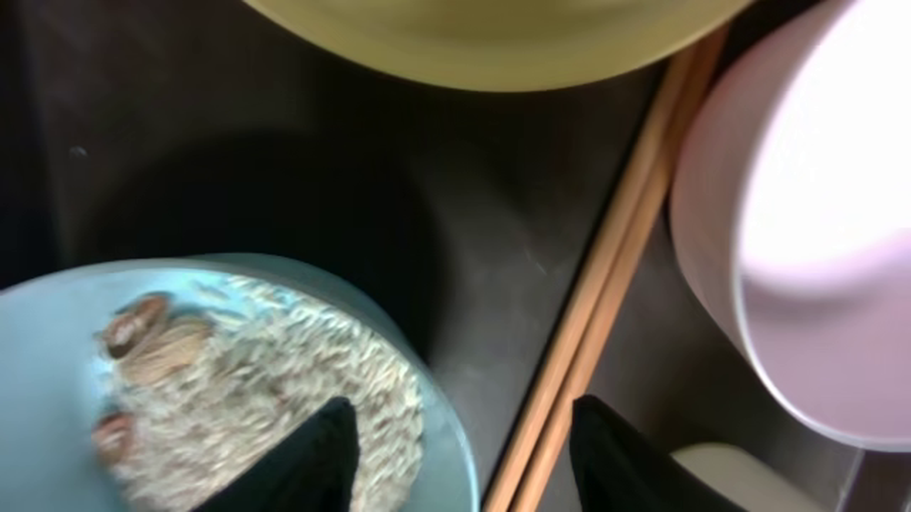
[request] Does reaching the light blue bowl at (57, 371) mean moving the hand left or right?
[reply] left
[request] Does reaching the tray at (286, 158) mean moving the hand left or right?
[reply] left
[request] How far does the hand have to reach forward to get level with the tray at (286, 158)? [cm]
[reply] 4.9 cm
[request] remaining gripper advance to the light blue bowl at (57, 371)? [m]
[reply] 0.012 m
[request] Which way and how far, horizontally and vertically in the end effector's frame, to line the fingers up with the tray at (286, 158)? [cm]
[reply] left by 4.5 cm and up by 4.2 cm
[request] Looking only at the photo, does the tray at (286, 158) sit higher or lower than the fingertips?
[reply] higher
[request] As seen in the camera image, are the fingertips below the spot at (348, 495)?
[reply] no
